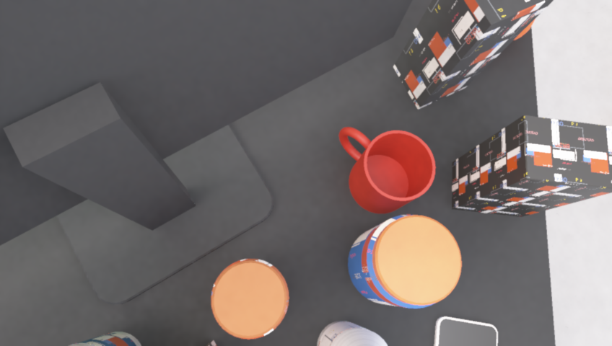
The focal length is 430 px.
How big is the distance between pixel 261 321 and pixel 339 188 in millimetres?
211

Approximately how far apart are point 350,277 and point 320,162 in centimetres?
14.3

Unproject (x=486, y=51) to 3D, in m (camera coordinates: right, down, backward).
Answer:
(0.191, -0.129, -0.457)

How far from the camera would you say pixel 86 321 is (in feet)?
1.527

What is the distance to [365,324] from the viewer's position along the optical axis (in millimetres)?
491

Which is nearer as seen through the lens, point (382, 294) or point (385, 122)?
point (382, 294)

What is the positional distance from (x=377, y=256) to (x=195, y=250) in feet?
0.697

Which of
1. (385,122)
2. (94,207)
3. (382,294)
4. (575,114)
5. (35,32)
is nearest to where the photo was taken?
(35,32)

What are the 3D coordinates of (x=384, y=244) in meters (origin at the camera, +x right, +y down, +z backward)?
(0.071, 0.065, -0.393)

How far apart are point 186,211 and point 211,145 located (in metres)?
0.084

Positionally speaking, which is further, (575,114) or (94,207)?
(575,114)

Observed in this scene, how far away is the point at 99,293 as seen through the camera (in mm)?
465

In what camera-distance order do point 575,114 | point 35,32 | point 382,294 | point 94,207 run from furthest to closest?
point 575,114 → point 94,207 → point 382,294 → point 35,32

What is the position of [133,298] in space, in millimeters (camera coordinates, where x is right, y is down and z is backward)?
(-188, 137, -471)

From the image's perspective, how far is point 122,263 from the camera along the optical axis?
47.4 centimetres

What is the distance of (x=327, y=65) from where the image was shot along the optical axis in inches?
16.38

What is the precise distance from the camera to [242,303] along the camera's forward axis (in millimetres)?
366

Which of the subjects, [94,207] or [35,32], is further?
[94,207]

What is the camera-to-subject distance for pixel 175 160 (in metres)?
0.509

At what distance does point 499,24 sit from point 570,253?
1.272m

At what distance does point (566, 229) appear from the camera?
1410 mm

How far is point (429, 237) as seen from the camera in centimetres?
39.8

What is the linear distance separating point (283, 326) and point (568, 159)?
0.334 m
